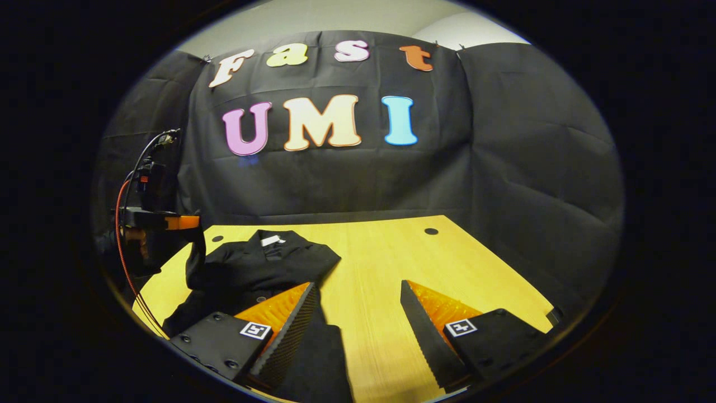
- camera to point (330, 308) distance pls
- 296 mm
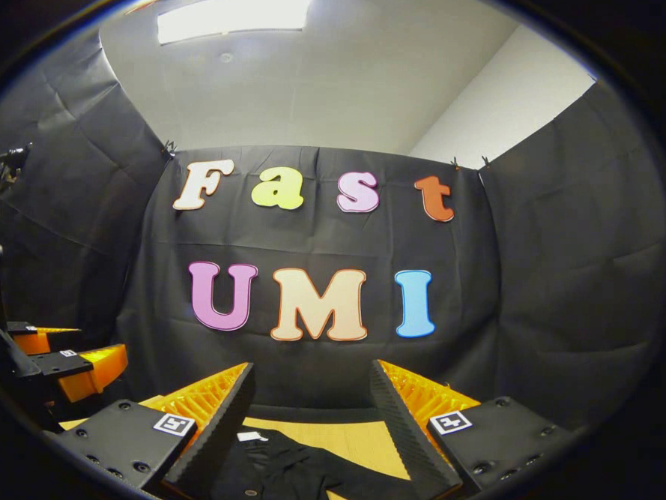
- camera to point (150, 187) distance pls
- 929 mm
